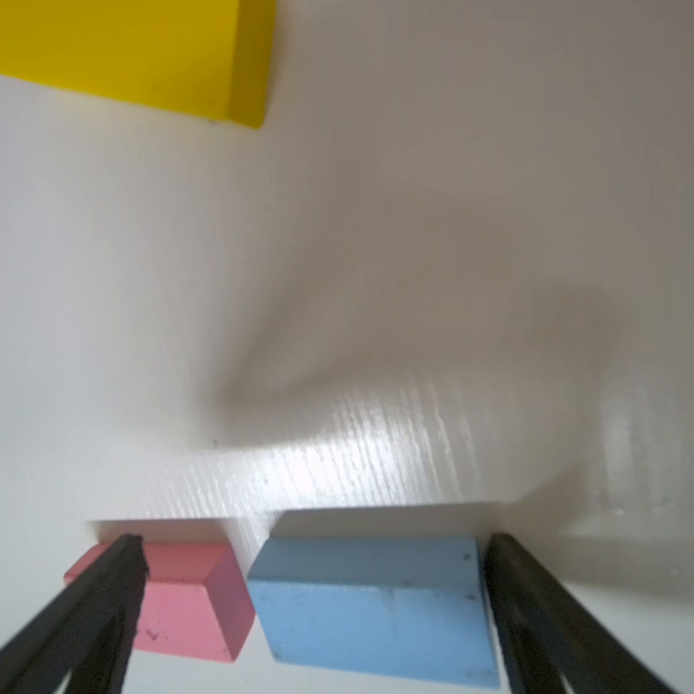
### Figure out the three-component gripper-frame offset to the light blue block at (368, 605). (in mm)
14 mm right, 6 mm down and 6 mm back to get there.

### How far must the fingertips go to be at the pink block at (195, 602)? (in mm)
Roughly 41 mm.

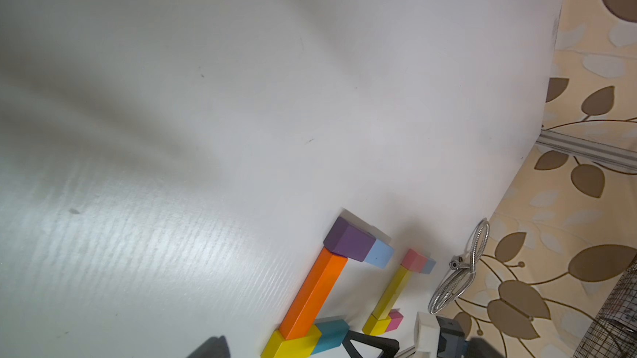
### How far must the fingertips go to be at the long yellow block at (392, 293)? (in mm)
Roughly 305 mm.

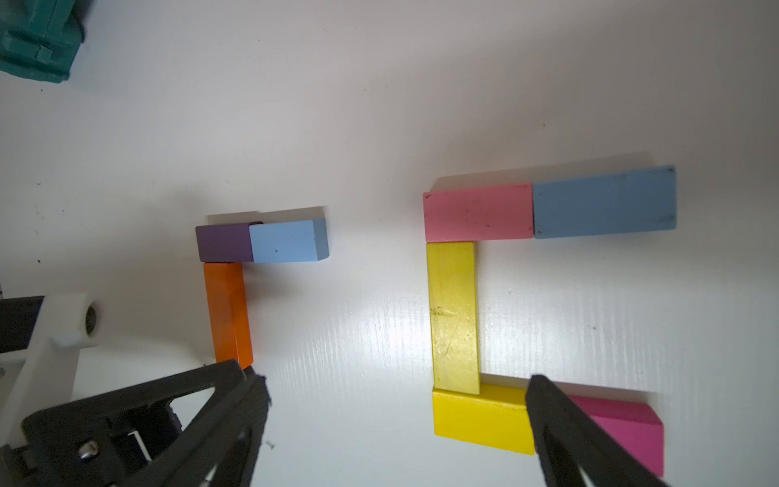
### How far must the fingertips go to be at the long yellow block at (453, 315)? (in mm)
Roughly 82 mm.

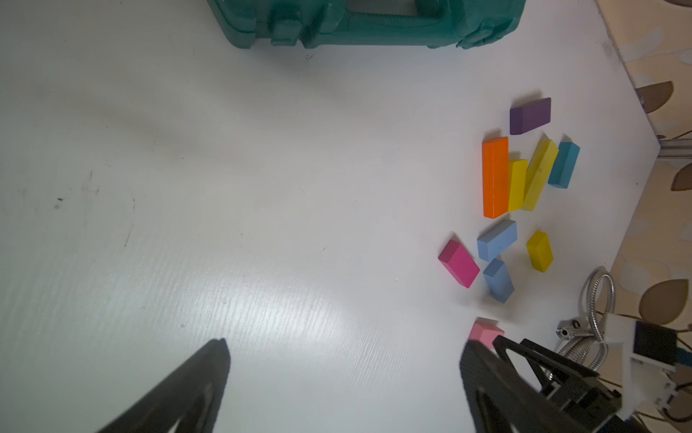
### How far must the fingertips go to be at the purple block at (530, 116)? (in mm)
Roughly 342 mm.

